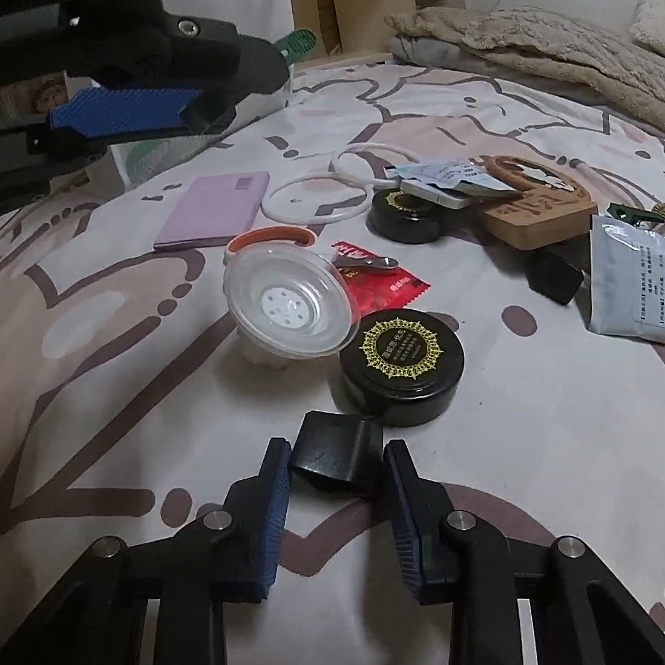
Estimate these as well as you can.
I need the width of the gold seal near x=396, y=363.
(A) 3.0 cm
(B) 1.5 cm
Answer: A
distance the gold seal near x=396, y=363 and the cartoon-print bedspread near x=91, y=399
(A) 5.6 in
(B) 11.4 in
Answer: A
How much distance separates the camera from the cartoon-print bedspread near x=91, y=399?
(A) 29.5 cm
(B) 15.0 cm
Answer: B
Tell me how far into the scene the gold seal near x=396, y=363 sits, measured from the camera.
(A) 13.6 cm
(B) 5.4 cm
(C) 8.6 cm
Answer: A
